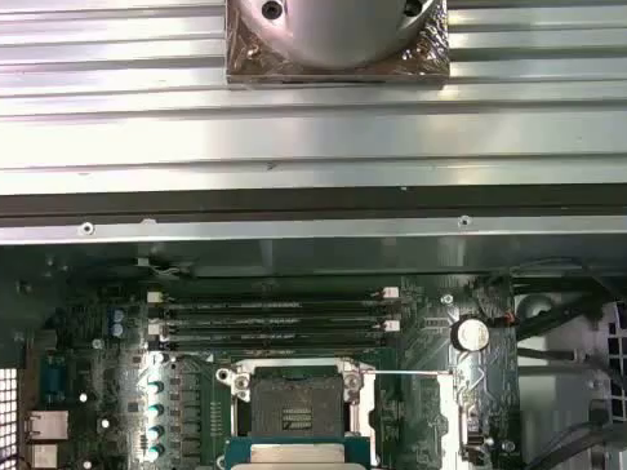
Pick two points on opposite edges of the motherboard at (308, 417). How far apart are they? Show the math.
True span ≈ 30.3 cm
Opposite edges: (28, 414), (518, 420)
Span in pixels = sqrt((518 - 28)^2 + (420 - 414)^2) = 490 px
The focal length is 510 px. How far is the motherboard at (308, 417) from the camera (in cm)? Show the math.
Depth = focal length * true span / span in pixels = 510 * 30.3 / 490 = 31.5 cm
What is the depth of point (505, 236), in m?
0.193
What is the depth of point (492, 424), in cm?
32.6
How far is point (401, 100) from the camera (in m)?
0.368
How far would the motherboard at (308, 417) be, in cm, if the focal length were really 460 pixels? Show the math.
Depth = focal length * true span / span in pixels = 460 * 30.3 / 490 = 28.4 cm
